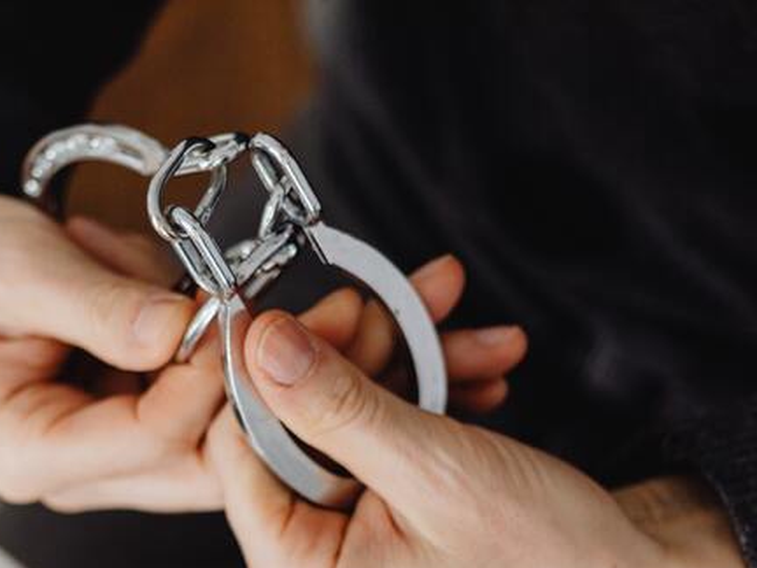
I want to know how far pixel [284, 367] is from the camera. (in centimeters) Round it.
45 cm

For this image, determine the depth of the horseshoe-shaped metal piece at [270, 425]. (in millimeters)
492 mm

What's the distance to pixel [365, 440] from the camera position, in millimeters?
470 mm

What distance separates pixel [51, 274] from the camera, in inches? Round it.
21 in

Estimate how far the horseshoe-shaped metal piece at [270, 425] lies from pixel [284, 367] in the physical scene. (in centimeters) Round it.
4 cm

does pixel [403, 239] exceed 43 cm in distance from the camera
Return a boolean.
true

